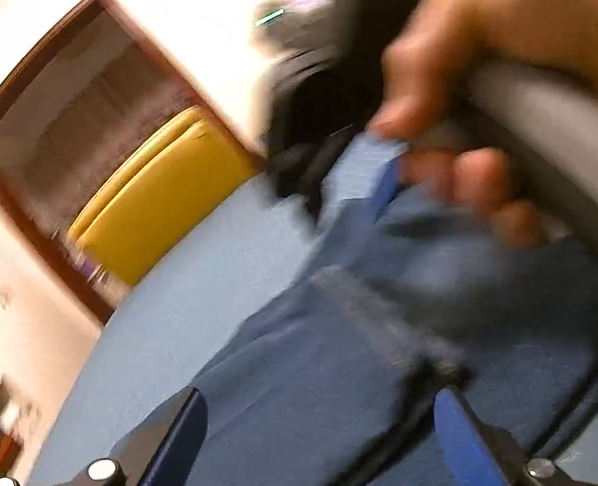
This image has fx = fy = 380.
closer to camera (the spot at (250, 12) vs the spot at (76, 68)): The spot at (250, 12)
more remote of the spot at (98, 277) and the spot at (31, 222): The spot at (98, 277)
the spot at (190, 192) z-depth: 1.63 m
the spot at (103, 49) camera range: 3.03 m
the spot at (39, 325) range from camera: 1.90 m
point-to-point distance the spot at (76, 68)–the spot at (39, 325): 2.53 m
